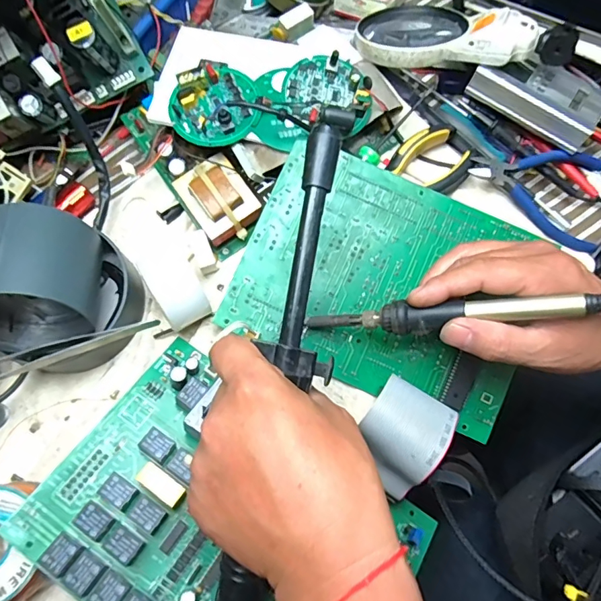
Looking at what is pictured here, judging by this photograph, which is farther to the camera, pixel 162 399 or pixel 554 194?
pixel 554 194

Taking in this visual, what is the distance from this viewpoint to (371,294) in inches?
13.53

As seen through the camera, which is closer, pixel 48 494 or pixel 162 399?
pixel 48 494

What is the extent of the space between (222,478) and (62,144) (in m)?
0.34

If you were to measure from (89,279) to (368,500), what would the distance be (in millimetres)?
229

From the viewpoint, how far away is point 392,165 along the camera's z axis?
14.83 inches

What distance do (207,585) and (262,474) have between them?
128mm

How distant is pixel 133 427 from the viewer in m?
0.31

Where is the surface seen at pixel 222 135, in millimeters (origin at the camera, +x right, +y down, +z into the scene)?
(-59, -126, 351)

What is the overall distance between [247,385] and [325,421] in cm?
4.1

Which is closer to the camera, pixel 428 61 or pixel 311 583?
pixel 311 583

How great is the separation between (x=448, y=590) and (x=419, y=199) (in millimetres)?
329

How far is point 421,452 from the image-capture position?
0.915 feet

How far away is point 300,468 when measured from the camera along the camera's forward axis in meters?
0.20

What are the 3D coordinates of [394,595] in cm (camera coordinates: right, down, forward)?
(3.8, 11.9, 18.6)

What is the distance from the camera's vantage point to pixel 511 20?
1.205 ft

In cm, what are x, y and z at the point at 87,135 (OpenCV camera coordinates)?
(-16.0, -12.3, 34.5)

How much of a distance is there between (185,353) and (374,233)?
0.17 m

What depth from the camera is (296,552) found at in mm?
191

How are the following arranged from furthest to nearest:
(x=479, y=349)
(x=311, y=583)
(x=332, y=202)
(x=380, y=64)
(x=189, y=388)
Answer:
(x=380, y=64) > (x=332, y=202) > (x=189, y=388) > (x=479, y=349) > (x=311, y=583)

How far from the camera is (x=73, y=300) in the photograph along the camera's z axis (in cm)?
28.7

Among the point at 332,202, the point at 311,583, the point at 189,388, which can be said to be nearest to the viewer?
the point at 311,583

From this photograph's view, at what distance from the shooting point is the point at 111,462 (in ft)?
0.99
